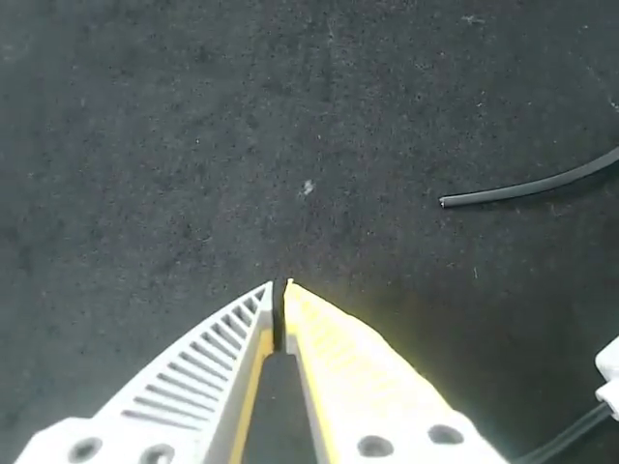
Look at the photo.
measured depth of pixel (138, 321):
18.7 centimeters.
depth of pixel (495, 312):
17.1 centimeters.
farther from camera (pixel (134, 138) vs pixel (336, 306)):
Pixel (134, 138).
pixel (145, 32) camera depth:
22.3 centimeters.
